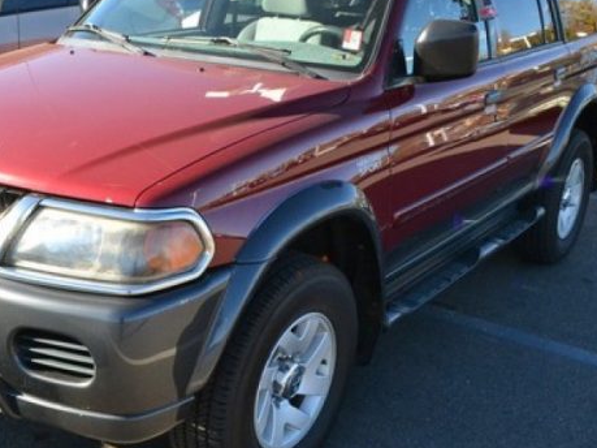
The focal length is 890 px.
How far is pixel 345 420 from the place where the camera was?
370 centimetres

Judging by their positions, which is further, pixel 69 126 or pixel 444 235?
pixel 444 235

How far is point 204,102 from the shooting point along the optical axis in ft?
10.1

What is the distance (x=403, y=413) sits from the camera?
379cm

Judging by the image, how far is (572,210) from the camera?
5876 millimetres

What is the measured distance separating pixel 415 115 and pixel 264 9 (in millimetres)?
807

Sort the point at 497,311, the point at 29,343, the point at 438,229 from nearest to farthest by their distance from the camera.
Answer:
the point at 29,343 → the point at 438,229 → the point at 497,311

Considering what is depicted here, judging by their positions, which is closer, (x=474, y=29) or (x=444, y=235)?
(x=474, y=29)

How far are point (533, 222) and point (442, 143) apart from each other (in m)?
1.50

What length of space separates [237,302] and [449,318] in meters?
2.39

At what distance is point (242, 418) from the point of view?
2.82 m

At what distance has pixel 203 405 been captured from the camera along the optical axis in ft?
9.09

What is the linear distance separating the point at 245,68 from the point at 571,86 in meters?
2.61

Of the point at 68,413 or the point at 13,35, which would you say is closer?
the point at 68,413

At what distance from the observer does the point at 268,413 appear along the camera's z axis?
307 centimetres

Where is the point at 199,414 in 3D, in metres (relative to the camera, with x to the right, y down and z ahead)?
(-0.31, 0.60, 2.79)

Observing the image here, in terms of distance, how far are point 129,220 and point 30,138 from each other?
1.76ft

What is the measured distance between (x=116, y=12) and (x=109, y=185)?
1.88 meters

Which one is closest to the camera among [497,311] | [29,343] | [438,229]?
[29,343]

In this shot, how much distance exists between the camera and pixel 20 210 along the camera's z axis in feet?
8.26

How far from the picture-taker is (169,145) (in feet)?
8.97

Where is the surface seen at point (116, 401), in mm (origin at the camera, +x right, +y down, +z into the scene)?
(-518, 505, 2505)

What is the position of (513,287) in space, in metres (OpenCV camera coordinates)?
(1.25, 0.37, 5.34)
